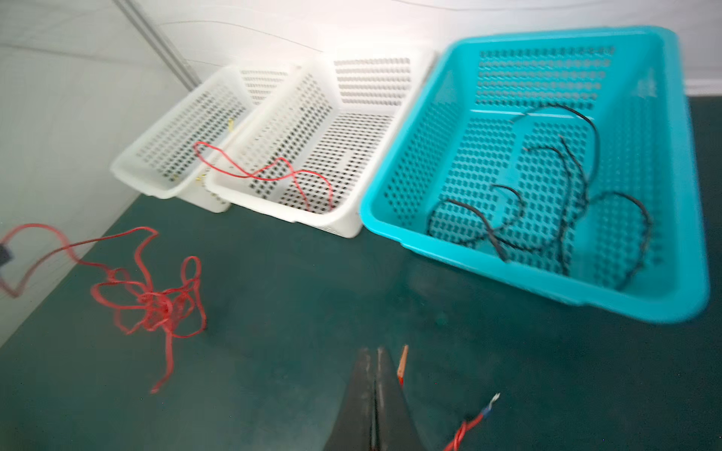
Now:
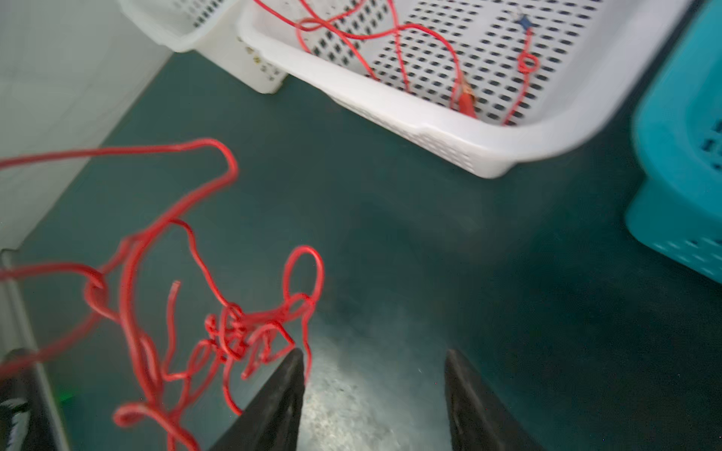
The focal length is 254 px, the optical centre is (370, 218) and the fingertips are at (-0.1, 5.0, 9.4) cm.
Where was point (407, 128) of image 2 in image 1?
[288, 221]
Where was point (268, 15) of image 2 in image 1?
[221, 174]
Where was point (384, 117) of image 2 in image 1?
[279, 218]
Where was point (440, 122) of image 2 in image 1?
[303, 216]
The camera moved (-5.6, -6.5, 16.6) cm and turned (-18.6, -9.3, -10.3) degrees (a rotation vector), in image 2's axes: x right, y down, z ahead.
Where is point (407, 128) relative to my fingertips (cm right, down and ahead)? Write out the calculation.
Match in image 1: (288, 221)
Lens distortion: small
With the camera's turn undone = (288, 221) rotated by (18.6, 9.3, 10.3) degrees = (337, 126)
Shift in x = 337 − 407 = -70 px
Pixels from centre = 337 − 370 = -33 px
Depth = (focal length × move right − pixels from centre × move ahead) / shift = (254 × (-5.6) − (-33) × 16.6) / (-70) = (-1422.4 − (-547.8)) / (-70) = -874.6 / (-70) = 12.5 cm
Right of the camera ≈ 1.8 cm
Down from the camera ≈ -4.2 cm
From the fingertips = (right, down, depth) − fingertips = (1.8, -4.2, 12.5) − (-0.1, 5.0, 9.4) = (1.9, -9.2, 3.1) cm
If I closed now, would that point be between the fingertips? no
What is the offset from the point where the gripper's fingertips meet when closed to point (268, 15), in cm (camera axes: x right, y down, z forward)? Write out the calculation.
Match in image 1: (221, 174)
Lens distortion: small, but non-square pixels can throw off triangulation
Depth ≈ 21.3 cm
Right of the camera ≈ -8.6 cm
Down from the camera ≈ -16.0 cm
From the fingertips = (right, down, depth) − fingertips = (-8.6, -16.0, 21.3) − (-0.1, 5.0, 9.4) = (-8.5, -21.0, 11.9) cm
If I closed now, would that point be between the fingertips? no
